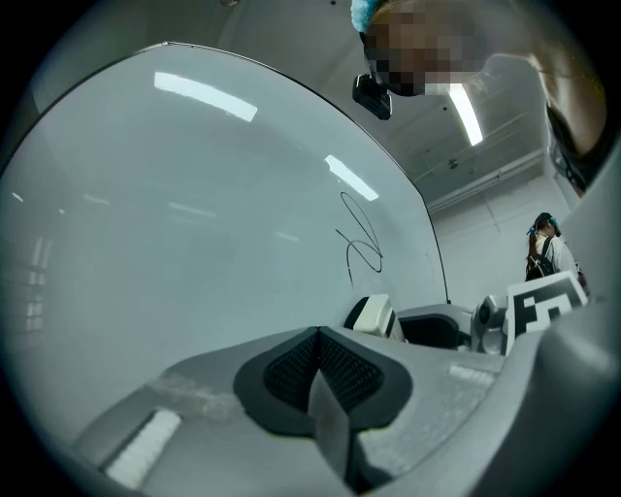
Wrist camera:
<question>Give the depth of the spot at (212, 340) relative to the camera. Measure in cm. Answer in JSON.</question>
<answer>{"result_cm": 7.9}</answer>
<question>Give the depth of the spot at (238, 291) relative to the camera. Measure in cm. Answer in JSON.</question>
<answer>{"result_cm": 10.0}</answer>
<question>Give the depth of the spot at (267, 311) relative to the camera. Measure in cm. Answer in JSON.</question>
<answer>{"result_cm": 10.8}</answer>
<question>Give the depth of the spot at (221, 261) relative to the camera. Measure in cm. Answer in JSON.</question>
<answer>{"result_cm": 9.9}</answer>
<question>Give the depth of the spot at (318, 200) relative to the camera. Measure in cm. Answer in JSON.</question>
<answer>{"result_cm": 17.9}</answer>
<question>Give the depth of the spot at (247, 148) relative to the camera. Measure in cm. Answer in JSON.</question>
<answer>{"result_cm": 13.9}</answer>
